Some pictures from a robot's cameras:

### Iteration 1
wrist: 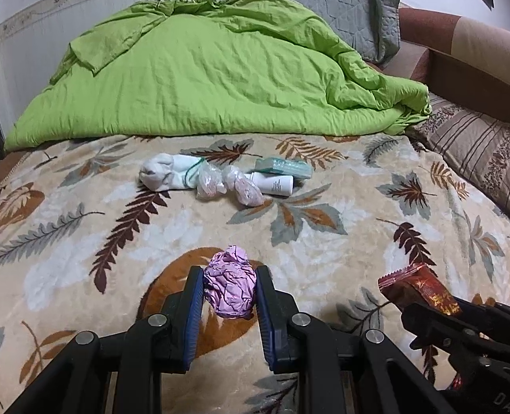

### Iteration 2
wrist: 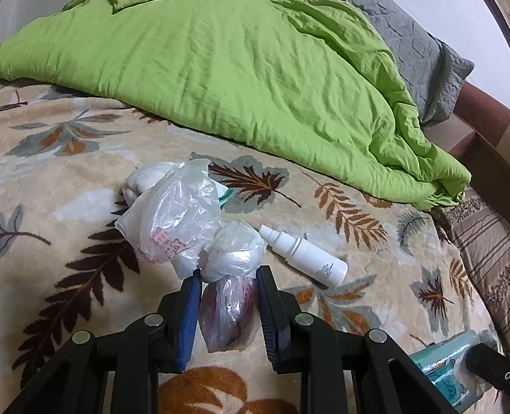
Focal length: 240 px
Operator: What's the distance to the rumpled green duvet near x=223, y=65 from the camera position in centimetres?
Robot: 36.7
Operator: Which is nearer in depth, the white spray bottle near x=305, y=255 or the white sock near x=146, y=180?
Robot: white sock
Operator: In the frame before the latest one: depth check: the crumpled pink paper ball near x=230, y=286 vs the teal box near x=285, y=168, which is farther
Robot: teal box
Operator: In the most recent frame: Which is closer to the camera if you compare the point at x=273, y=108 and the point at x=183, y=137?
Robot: point at x=183, y=137
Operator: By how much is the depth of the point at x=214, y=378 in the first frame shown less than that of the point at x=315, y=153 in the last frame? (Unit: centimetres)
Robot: 26.3
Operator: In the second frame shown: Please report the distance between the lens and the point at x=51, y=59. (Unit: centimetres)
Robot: 24.5
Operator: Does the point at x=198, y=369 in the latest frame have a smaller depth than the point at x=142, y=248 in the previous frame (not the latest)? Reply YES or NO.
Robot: YES
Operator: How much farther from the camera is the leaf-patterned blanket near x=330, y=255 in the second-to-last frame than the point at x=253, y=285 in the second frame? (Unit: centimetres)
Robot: 16.3
